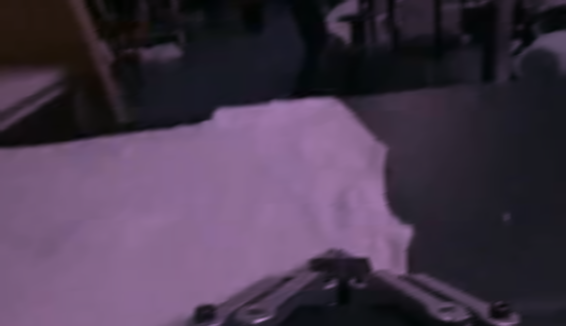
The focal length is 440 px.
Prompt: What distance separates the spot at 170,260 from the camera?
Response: 40.5cm

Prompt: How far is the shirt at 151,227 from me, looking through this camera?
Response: 46.0cm

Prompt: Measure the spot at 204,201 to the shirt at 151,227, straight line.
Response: 6.1cm

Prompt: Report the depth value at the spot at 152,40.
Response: 506.4cm

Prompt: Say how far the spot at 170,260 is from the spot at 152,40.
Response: 506.9cm

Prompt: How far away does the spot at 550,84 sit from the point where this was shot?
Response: 61.9cm

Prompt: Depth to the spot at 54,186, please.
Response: 57.6cm

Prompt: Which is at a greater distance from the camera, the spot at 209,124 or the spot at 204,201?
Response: The spot at 209,124

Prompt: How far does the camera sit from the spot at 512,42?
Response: 165.5cm

